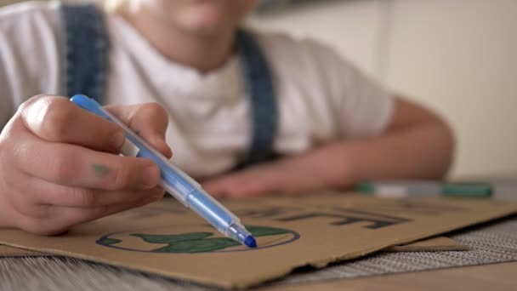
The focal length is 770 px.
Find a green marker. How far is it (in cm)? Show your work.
Position in the image: (425, 189)
Edge pixels: (355, 187), (491, 191)
Size in pixels = √((491 − 355)² + (191 − 187)²) = 136 px
Actual size ≈ 12.4 cm
Distance = focal length × actual size ÷ size in pixels = 770 × 12.4 ÷ 136 = 70.2 cm
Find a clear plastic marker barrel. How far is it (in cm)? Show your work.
Position in the image: (176, 180)
Edge pixels: (76, 95), (254, 247)
Size in pixels = √((254 − 76)² + (247 − 95)²) = 234 px
Actual size ≈ 13.0 cm
Distance = focal length × actual size ÷ size in pixels = 770 × 13.0 ÷ 234 = 42.8 cm
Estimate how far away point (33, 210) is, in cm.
45.1
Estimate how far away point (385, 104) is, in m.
0.913
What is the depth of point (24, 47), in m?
0.703
